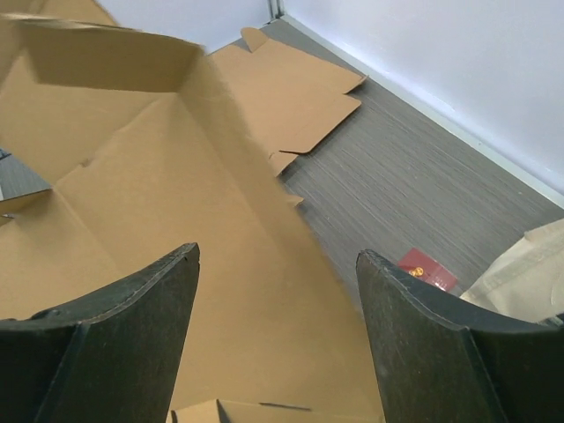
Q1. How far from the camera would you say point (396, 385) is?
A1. 9.8 centimetres

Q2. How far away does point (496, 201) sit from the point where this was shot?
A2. 49.7 centimetres

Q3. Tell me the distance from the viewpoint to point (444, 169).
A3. 53.8 centimetres

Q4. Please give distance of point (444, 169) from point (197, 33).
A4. 64.1 centimetres

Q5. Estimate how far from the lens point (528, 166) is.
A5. 52.5 centimetres

